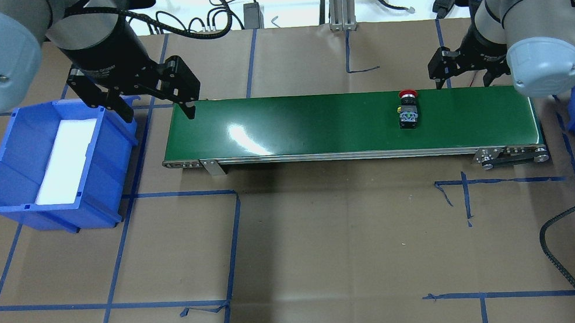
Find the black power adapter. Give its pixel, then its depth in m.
(253, 17), 1.210 m
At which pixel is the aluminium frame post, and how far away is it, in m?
(342, 4), 0.995 m
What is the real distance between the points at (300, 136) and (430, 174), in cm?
29.1
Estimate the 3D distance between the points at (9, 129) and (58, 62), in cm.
34.4
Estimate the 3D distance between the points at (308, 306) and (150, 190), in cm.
44.3
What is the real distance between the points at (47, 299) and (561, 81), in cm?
98.1
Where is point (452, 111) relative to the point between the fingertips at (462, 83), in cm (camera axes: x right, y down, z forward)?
0.9, 3.4, 10.1
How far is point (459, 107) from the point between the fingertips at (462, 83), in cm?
10.8
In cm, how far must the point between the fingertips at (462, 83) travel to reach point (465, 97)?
11.8
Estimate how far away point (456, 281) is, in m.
0.79
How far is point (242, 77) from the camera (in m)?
1.03
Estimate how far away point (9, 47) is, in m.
0.29
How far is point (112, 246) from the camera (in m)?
0.86
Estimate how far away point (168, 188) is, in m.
0.91
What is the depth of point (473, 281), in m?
0.79
